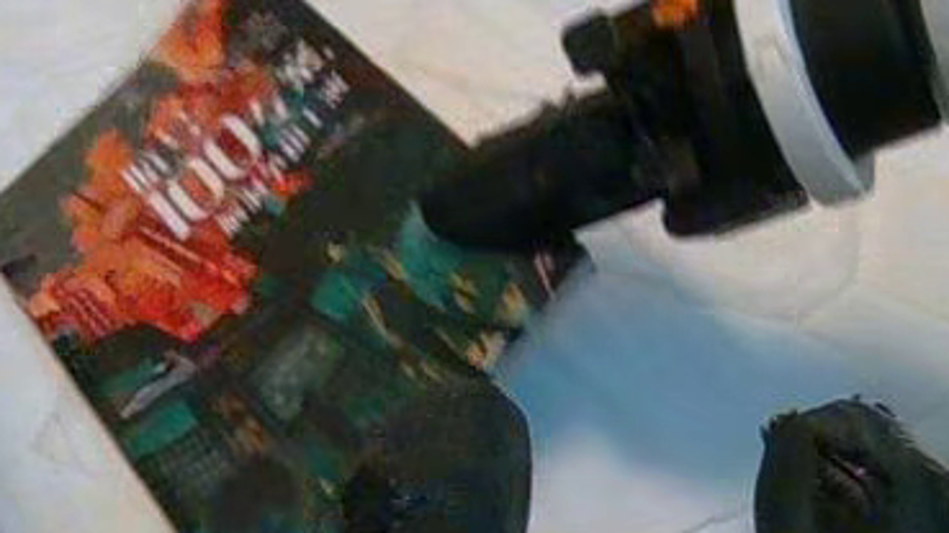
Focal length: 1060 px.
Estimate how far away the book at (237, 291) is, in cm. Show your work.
Actual span ≈ 14.1 cm
Endpoints: (110, 430), (413, 100)
Span in the image = √((413 - 110)² + (430 - 100)²) = 448 px
Distance = focal length · actual span / span in the image = 1060 · 14.1 / 448 = 33.4 cm
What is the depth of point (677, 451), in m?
0.358
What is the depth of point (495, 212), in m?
0.289
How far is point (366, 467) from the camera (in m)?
0.084
